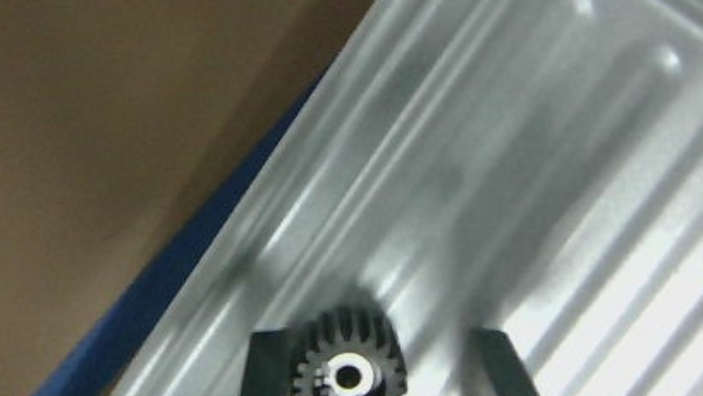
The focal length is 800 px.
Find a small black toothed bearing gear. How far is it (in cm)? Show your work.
Pixel: (351, 367)
Endpoints: (294, 365), (405, 375)
Size in the image = √((405 - 294)² + (375 - 365)²) = 111 px
True size ≈ 2.0 cm
Depth = focal length × true size / size in the image = 800 × 2.0 / 111 = 14.4 cm
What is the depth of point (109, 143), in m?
0.157
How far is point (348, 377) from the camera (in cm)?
14.7
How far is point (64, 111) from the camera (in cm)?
15.6
